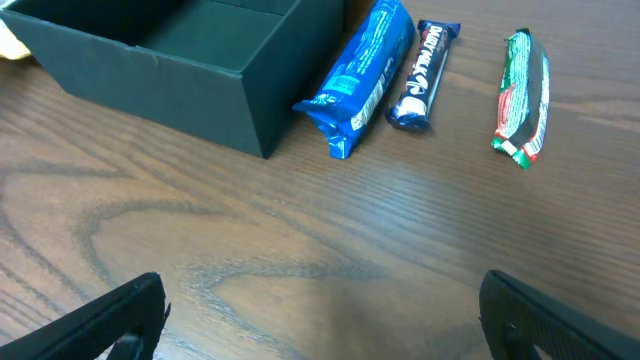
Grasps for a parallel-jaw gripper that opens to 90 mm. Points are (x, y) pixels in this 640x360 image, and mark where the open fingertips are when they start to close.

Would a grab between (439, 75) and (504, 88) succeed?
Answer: No

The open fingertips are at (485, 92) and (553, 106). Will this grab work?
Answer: Yes

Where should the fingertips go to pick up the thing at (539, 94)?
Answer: [[485, 89], [555, 105]]

